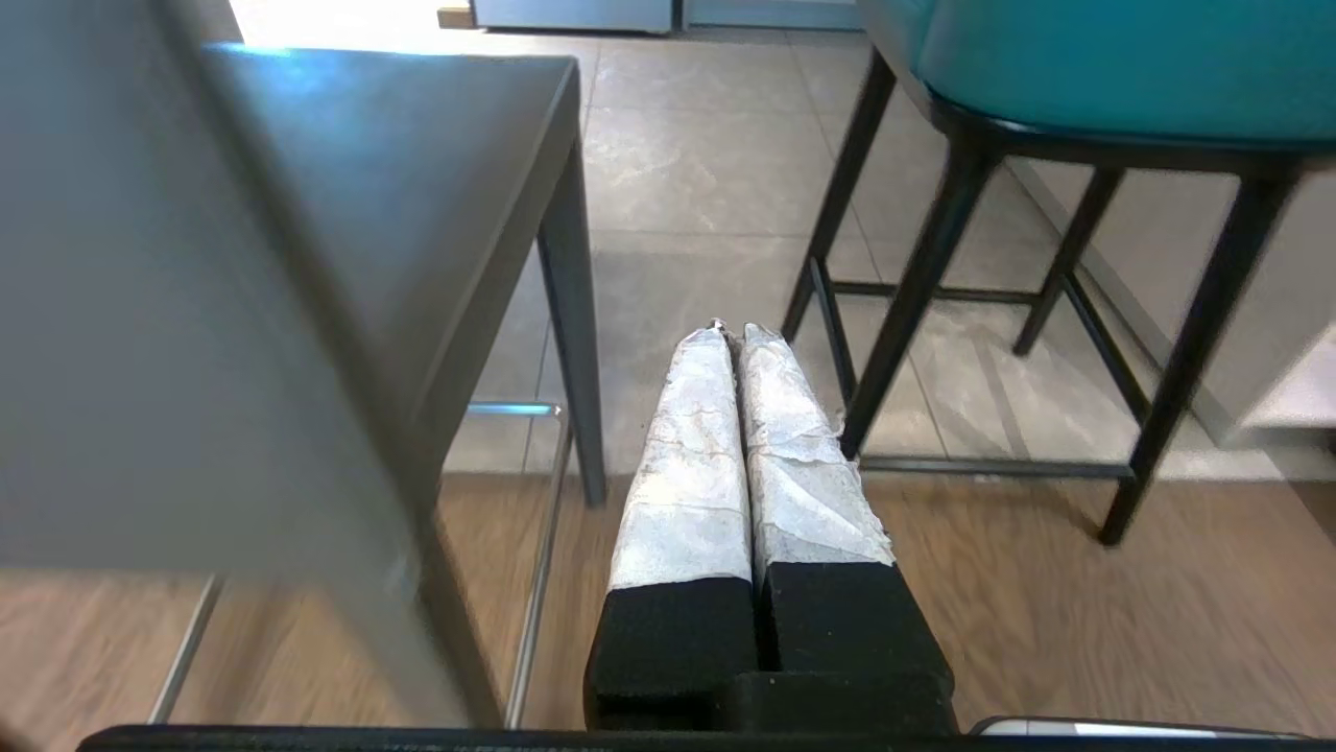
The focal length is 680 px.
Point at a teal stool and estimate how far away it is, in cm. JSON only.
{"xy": [1115, 85], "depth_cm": 46.5}
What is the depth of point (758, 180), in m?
1.559
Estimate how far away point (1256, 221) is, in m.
0.609
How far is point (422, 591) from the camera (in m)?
0.271
